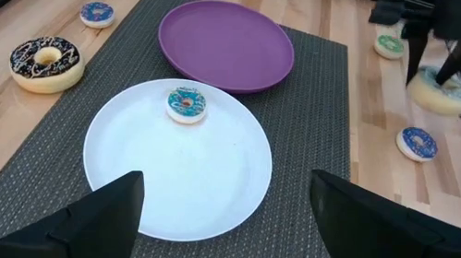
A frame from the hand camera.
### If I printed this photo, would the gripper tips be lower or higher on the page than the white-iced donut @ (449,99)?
lower

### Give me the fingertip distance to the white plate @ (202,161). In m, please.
approximately 0.222 meters

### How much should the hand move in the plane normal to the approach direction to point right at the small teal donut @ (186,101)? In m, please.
left: 0.030 meters, down: 0.030 meters

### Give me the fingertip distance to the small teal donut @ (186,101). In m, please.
approximately 0.255 meters

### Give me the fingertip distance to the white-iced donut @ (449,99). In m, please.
approximately 0.398 meters

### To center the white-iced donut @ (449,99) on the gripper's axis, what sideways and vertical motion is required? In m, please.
right: 0.296 meters, down: 0.029 meters

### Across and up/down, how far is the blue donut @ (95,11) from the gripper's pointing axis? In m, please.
left: 0.168 meters, up: 0.076 meters

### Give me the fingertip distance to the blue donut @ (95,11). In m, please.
approximately 0.419 meters

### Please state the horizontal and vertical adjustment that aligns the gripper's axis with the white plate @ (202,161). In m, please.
left: 0.010 meters, down: 0.087 meters

